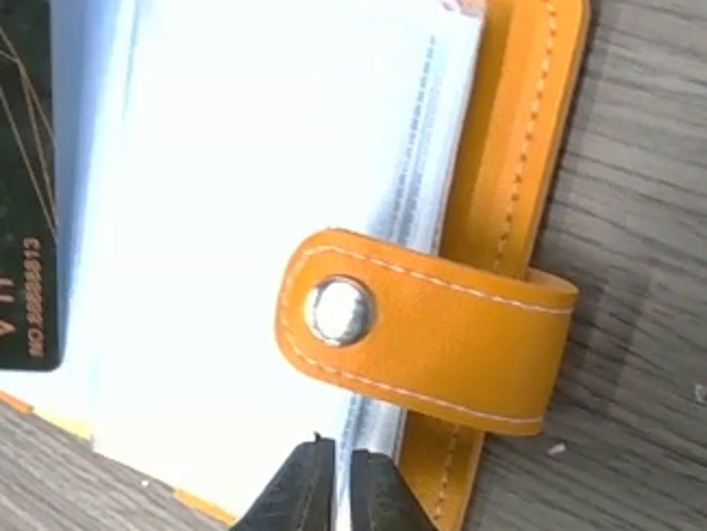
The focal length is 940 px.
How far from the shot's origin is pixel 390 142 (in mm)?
139

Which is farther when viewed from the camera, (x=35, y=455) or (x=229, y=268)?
(x=35, y=455)

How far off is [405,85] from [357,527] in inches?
2.48

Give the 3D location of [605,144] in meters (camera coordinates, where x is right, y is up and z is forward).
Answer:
(0.035, 0.017, 0.135)

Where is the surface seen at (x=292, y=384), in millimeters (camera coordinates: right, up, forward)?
(-10, -20, 154)

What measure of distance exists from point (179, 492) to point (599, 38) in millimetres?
118

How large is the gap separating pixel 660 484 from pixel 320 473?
0.050 metres

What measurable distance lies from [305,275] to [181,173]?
0.041 m

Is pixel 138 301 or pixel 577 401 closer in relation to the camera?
pixel 577 401

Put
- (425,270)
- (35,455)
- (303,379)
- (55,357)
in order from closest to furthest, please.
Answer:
1. (425,270)
2. (303,379)
3. (55,357)
4. (35,455)

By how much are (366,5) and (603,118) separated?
38 millimetres

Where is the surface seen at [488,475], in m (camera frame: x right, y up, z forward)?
(0.022, -0.034, 0.149)

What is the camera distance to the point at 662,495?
134mm

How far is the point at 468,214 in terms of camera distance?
0.457ft

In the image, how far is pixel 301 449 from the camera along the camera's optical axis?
0.139 metres

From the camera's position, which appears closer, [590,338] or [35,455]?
[590,338]

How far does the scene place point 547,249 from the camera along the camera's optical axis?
141 mm

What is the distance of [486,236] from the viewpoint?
139 mm

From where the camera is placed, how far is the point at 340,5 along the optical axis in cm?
14.2

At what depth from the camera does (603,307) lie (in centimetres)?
13.7

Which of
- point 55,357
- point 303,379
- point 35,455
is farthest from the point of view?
point 35,455

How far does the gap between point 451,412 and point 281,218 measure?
0.043 m

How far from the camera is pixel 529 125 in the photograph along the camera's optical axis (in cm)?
13.4
